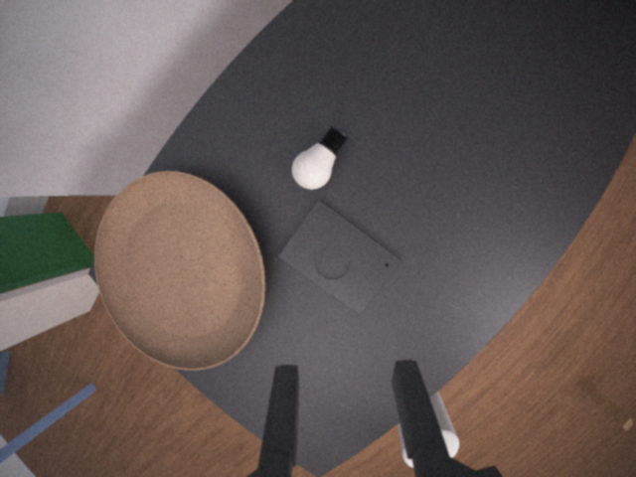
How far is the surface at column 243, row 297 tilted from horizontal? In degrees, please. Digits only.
21
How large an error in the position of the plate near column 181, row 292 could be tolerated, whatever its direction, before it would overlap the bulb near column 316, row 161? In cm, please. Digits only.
7
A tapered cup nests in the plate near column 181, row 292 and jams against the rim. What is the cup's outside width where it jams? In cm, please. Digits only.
27
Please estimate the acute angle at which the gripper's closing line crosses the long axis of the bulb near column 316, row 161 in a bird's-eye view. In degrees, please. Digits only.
52
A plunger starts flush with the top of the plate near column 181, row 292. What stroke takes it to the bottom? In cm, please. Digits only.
3
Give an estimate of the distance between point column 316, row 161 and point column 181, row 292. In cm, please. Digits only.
26
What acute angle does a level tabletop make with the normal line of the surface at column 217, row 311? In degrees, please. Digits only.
90
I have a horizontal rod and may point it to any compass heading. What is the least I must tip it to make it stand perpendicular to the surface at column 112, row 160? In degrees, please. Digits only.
0
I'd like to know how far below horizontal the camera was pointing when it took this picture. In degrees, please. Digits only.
81
